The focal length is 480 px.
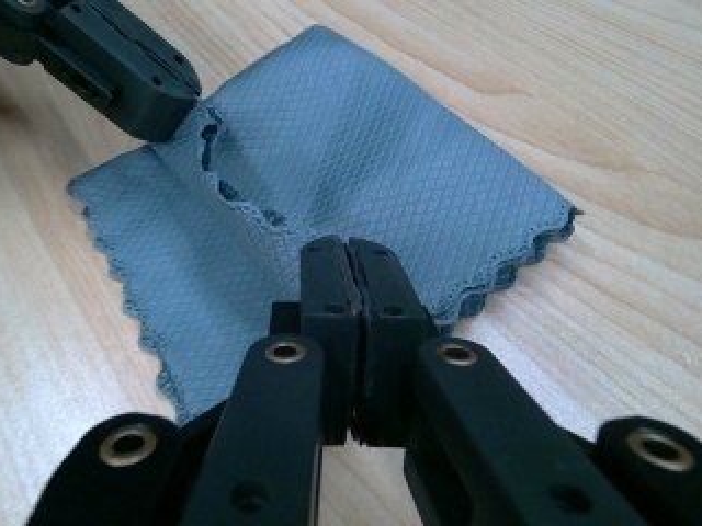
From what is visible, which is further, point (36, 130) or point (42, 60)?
point (36, 130)

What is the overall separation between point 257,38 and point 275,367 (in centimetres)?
18.6

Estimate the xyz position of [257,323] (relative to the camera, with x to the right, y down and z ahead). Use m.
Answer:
(-0.025, 0.016, 0.127)

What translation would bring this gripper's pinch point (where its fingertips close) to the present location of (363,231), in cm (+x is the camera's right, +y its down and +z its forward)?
(0.6, -1.8, 2.6)

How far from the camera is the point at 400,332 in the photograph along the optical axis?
7.8cm

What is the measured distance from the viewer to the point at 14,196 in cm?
15.8

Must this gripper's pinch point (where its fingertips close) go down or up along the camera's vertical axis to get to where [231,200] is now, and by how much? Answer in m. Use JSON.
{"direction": "up", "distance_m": 0.025}

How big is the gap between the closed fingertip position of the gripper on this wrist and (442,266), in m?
0.031

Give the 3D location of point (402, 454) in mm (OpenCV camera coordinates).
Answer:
(12, 47, 119)

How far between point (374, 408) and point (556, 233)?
76 millimetres

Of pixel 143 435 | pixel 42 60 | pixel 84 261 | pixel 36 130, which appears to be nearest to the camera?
pixel 143 435

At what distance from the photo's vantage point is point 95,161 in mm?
168

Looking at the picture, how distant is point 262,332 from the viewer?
4.93 inches

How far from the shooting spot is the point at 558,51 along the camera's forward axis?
20.5 cm

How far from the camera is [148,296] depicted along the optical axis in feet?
0.444

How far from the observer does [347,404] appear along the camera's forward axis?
0.269 ft

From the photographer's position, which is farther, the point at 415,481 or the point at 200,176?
the point at 200,176

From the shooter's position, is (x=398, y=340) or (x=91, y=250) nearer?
(x=398, y=340)

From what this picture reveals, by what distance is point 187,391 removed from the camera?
0.111 m

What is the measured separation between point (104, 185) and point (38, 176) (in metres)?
0.029

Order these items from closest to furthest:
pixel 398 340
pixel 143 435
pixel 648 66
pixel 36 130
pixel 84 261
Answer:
1. pixel 143 435
2. pixel 398 340
3. pixel 84 261
4. pixel 36 130
5. pixel 648 66

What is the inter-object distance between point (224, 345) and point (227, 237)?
0.038 m

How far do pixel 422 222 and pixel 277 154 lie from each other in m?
0.054

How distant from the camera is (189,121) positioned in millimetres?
132

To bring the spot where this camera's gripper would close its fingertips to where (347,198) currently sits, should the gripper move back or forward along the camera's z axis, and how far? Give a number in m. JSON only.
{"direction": "forward", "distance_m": 0.030}

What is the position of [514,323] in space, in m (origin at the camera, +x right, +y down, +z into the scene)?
(0.045, 0.017, 0.137)

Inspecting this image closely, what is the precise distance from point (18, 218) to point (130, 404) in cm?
8.4
